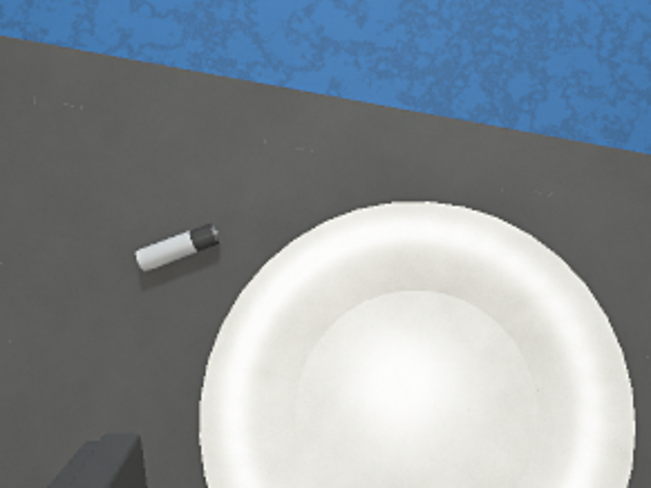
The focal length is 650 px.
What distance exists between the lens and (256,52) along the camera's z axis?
1164mm

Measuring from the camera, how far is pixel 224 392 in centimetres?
39.9

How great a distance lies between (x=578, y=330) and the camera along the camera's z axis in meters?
0.385

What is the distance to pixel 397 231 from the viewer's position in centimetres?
40.8

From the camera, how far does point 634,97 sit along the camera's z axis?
3.538 ft

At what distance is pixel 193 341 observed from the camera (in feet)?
1.385

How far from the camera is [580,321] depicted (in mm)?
385

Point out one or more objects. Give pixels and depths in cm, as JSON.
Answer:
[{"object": "battery", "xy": [177, 247], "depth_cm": 42.0}, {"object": "plate", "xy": [417, 426], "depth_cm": 39.4}]
